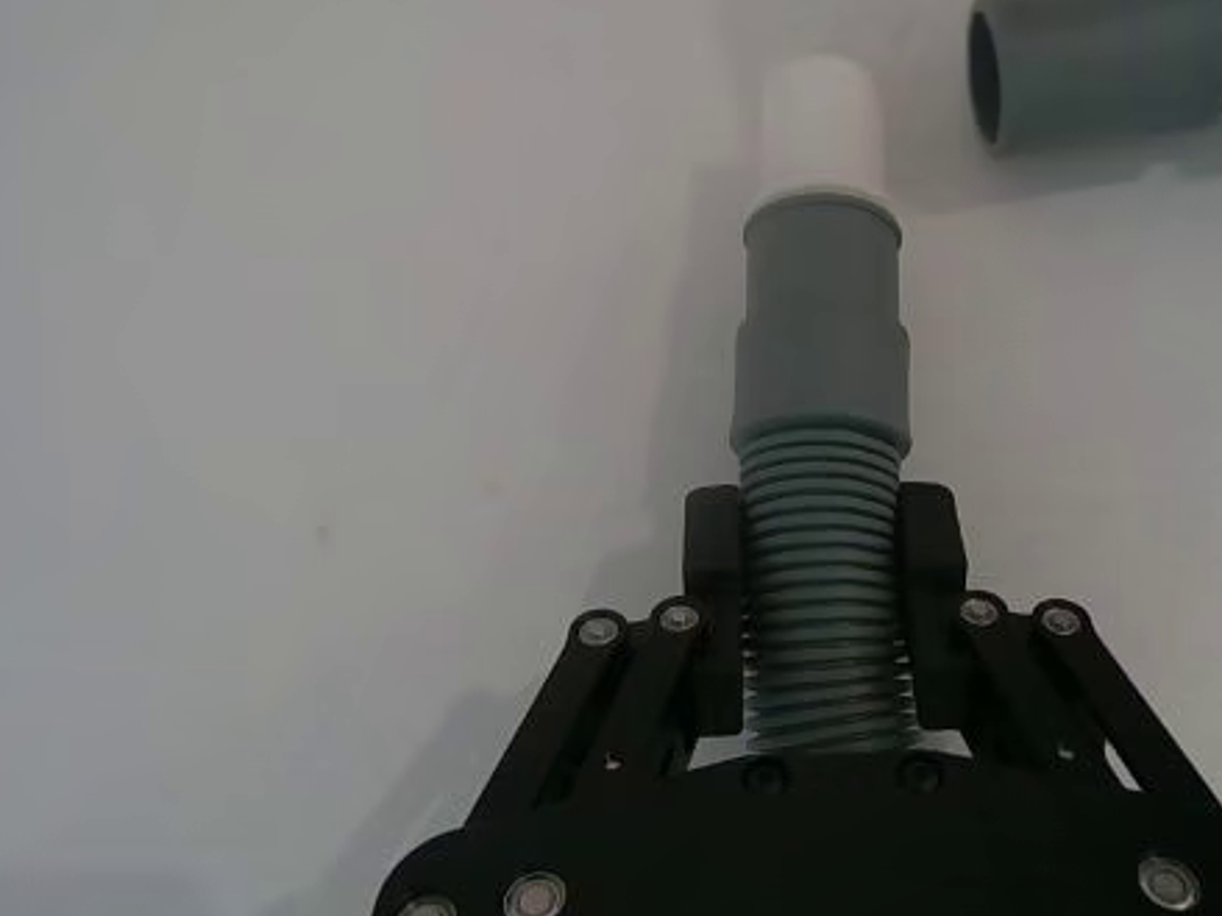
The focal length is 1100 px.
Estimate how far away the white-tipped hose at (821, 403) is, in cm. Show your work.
True size ≈ 2.4 cm
Opposite edges: (735, 405), (905, 402)
Apparent size = √((905 - 735)² + (405 - 402)²) = 170 px
Depth = focal length · true size / apparent size = 1100 · 2.4 / 170 = 15.5 cm
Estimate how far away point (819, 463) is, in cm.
15.3
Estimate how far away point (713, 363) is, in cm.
16.1
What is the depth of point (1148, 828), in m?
0.100
